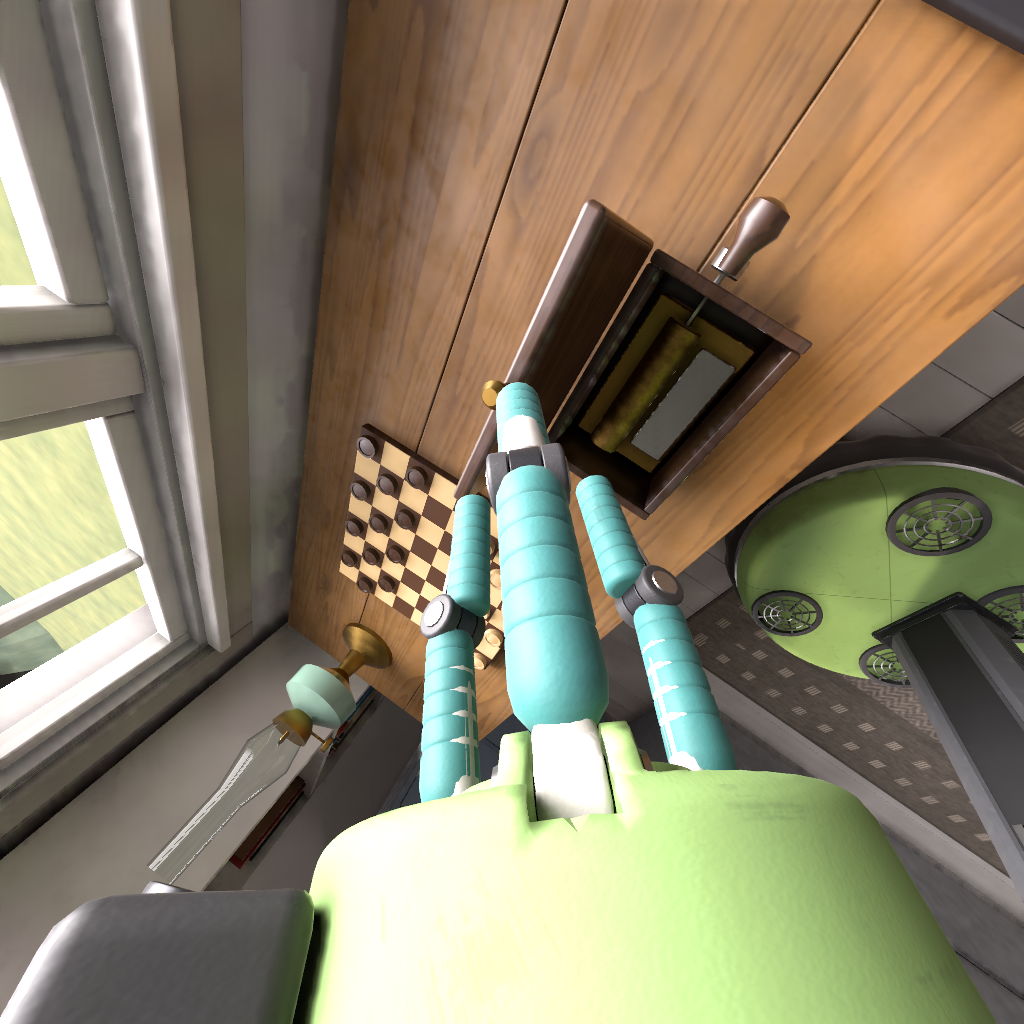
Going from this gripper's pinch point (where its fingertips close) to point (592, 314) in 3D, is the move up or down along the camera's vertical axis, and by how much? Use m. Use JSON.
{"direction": "up", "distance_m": 0.103}

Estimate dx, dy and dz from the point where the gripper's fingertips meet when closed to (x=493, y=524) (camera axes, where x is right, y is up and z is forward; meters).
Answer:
(-0.029, -0.023, 0.333)

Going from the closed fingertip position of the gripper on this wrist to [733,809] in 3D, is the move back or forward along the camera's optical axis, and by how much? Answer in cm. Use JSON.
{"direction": "back", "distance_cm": 9.7}

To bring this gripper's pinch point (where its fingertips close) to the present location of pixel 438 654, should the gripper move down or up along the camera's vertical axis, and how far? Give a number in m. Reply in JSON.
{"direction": "down", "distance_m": 0.047}

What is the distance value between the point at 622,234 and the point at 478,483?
146mm

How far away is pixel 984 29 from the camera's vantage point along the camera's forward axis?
19.0 centimetres

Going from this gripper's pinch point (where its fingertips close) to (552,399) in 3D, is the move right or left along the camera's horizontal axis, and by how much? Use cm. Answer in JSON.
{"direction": "right", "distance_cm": 2.1}

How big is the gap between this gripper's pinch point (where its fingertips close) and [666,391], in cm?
22.8

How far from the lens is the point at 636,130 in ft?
0.855

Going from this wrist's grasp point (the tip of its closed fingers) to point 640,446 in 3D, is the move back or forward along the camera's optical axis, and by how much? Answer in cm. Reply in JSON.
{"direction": "forward", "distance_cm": 19.9}

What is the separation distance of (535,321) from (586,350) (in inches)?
3.67

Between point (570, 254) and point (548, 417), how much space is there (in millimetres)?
138

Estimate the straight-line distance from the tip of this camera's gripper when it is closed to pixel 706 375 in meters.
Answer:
0.229

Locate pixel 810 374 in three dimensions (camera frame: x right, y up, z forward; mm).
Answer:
(225, 104, 287)

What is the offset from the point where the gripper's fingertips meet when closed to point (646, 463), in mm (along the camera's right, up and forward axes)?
(114, 36, 208)

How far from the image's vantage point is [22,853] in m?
0.572

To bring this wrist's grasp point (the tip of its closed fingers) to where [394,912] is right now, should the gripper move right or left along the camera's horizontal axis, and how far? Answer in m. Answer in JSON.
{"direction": "left", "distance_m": 0.017}

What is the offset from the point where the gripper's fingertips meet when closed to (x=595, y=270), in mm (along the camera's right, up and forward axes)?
(32, 102, 42)

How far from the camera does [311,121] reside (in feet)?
1.216

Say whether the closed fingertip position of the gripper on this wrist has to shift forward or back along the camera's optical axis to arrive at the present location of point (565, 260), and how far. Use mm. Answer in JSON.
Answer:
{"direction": "forward", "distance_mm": 24}
